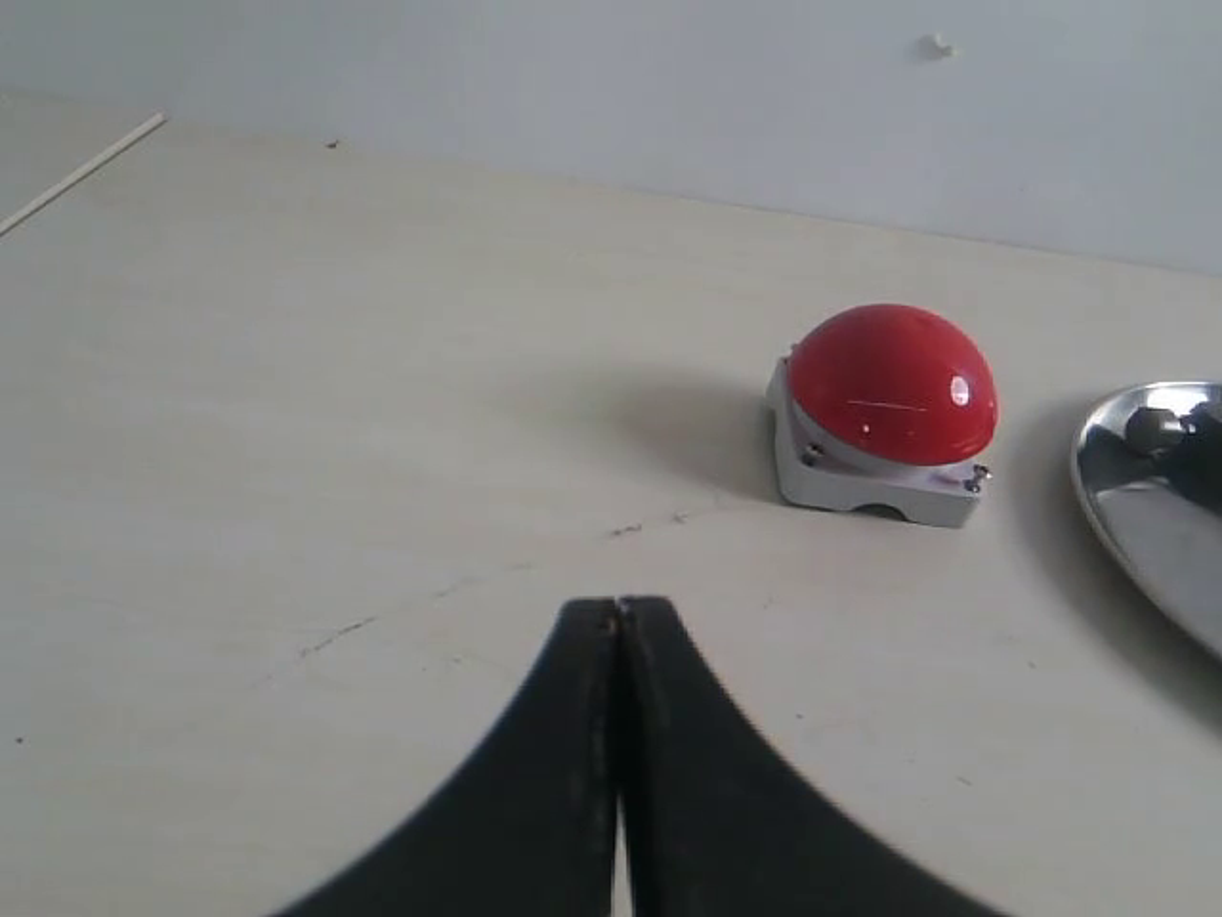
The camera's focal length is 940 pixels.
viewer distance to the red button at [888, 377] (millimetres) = 372
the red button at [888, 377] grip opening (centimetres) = 8.5
